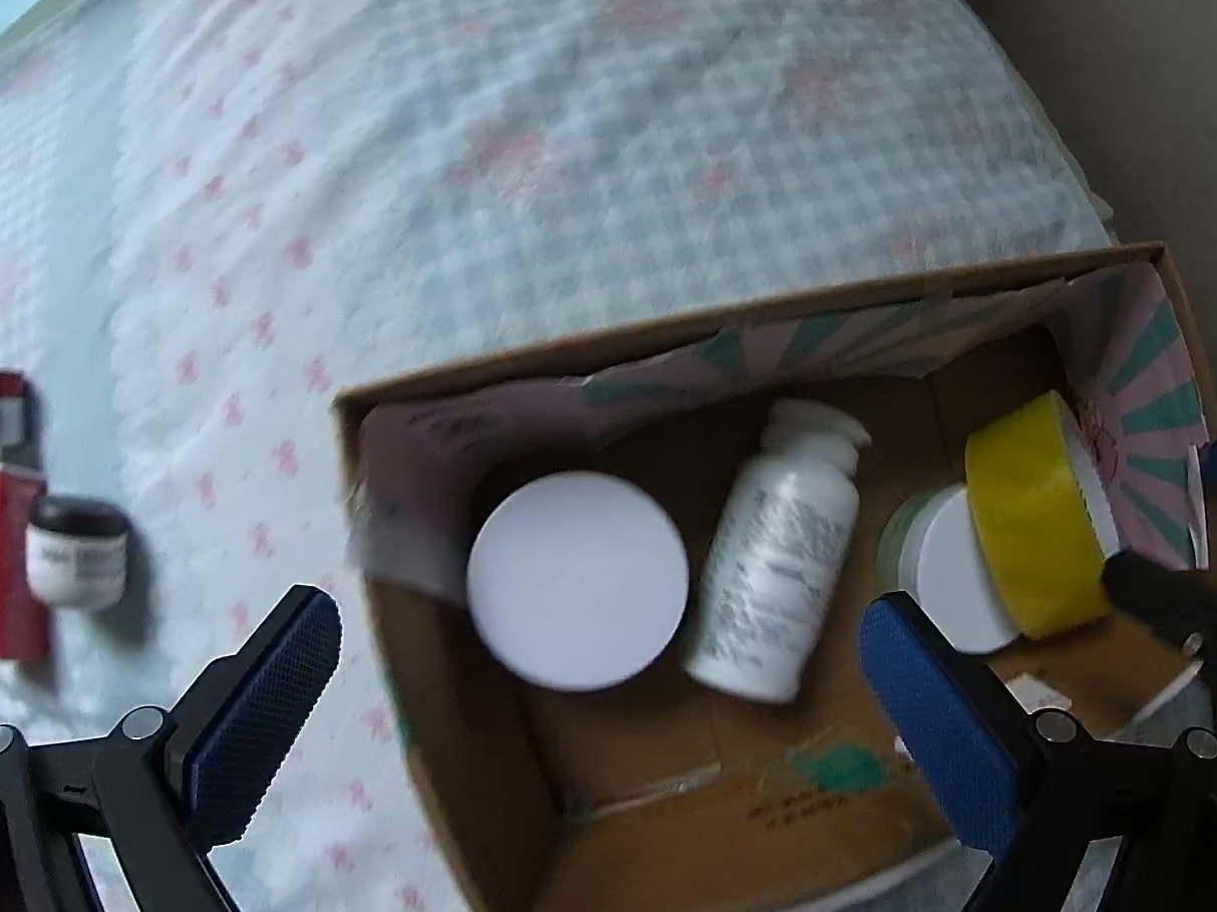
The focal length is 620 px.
If a person described the round white-lidded jar at (577, 567) as being to the left of the white bottle at (789, 517) here, did they make an error?
no
After rotating the image 360 degrees, is the round white-lidded jar at (577, 567) on the right or left of the white bottle at (789, 517)?
left
